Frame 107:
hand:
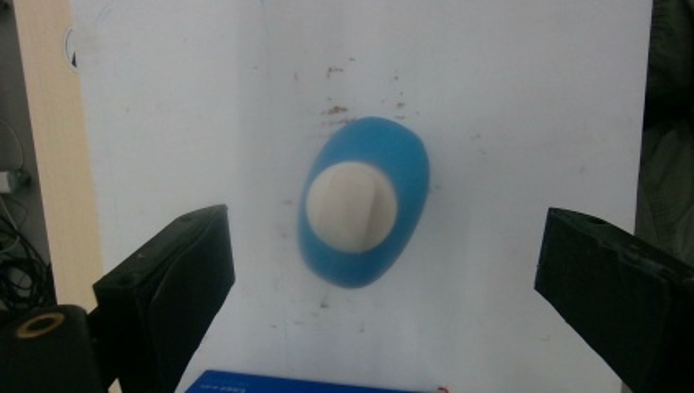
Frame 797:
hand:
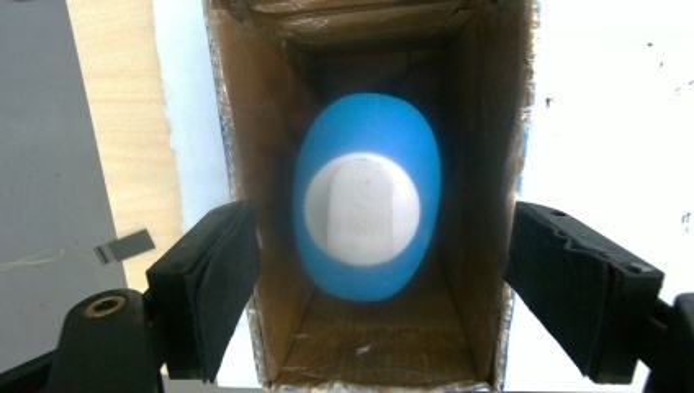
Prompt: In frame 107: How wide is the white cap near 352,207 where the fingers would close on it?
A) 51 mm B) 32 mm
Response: B)

